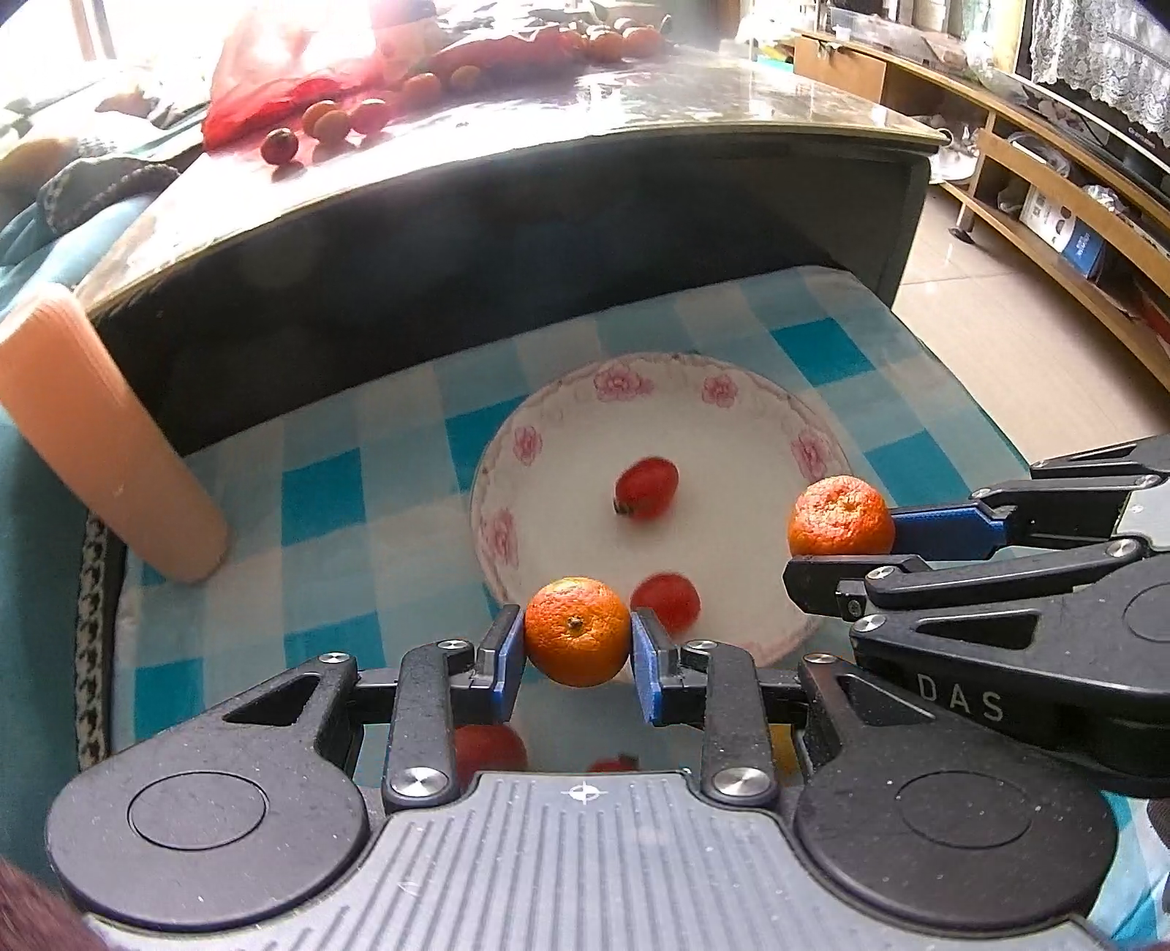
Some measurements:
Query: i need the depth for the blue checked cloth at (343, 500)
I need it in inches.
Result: 11.7 in from the camera.
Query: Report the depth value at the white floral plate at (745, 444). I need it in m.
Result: It's 0.288 m away.
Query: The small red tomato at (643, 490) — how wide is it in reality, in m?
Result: Just about 0.029 m.
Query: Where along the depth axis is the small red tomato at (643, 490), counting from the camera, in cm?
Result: Its depth is about 25.8 cm.
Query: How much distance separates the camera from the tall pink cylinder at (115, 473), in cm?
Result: 18.9 cm or so.
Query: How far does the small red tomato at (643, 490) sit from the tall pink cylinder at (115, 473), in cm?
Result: 26.0 cm or so.
